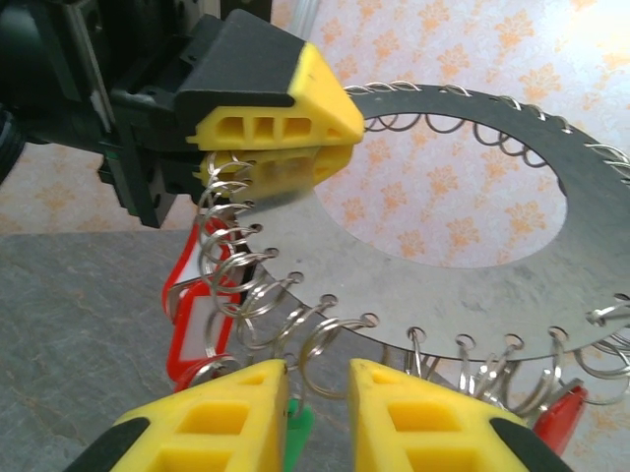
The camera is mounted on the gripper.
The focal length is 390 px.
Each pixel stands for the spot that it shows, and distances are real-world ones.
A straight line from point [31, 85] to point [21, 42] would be 13 mm long.
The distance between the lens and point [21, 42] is 126 mm.
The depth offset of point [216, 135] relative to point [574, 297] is 32 mm.
